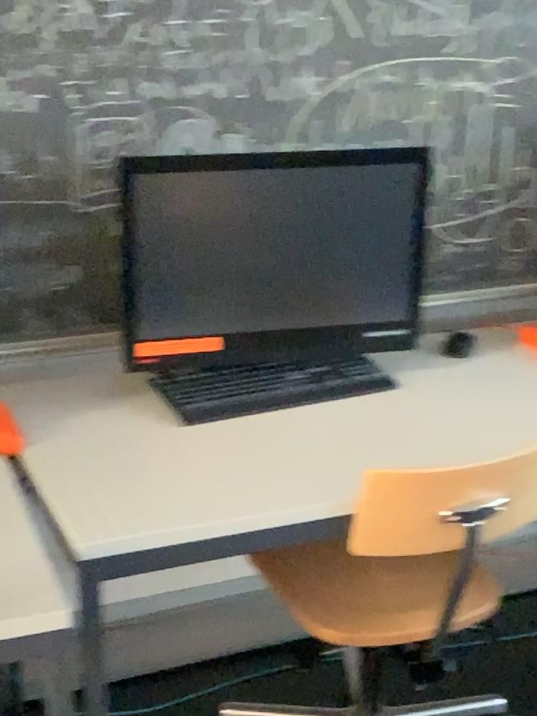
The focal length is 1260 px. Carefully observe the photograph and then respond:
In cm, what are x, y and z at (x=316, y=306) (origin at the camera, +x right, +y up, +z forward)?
(9, 10, 239)

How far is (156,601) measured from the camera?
2.94 meters

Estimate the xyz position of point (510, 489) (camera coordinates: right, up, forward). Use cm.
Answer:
(39, -21, 201)

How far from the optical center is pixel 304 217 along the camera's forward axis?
233 cm

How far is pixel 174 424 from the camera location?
223 centimetres

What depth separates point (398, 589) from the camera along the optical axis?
7.21ft

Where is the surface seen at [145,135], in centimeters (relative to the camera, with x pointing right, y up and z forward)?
(-24, 43, 246)

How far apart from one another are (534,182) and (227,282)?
0.88 m

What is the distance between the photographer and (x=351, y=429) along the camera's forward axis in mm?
2225

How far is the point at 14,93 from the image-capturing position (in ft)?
7.66

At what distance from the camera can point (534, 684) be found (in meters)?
2.74

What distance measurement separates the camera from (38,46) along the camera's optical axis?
232cm

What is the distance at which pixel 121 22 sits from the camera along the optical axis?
7.76 ft
